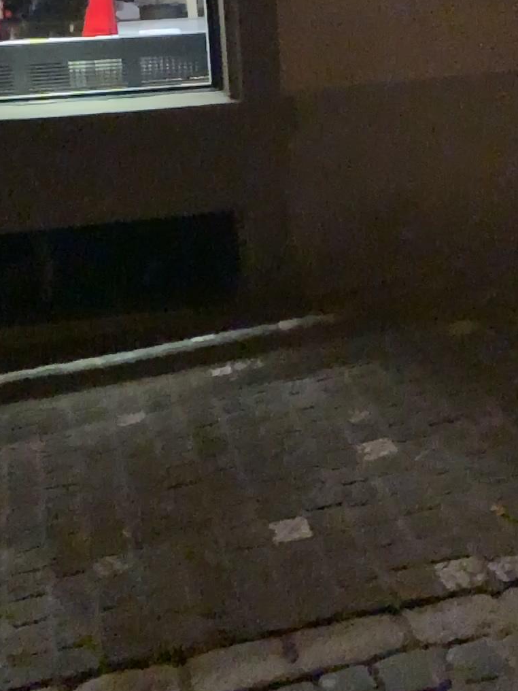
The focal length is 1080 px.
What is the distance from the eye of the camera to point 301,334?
12.7ft

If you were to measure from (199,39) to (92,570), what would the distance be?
2227 mm

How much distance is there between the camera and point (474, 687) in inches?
84.8

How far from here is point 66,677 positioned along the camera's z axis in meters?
2.33

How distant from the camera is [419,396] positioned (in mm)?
3338

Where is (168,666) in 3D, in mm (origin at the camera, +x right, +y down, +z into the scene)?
(-190, 680, 2326)

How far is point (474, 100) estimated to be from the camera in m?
4.03

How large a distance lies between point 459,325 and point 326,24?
3.86 feet

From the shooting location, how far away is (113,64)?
4.08 m

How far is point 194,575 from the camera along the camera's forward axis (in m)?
2.61

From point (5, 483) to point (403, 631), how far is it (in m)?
1.31

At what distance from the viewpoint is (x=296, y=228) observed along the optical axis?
13.4 feet

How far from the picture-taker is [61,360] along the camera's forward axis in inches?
153

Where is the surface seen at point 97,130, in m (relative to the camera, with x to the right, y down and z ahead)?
(-0.57, -0.75, 3.79)

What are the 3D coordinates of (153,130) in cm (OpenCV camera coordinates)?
(-37, -76, 384)
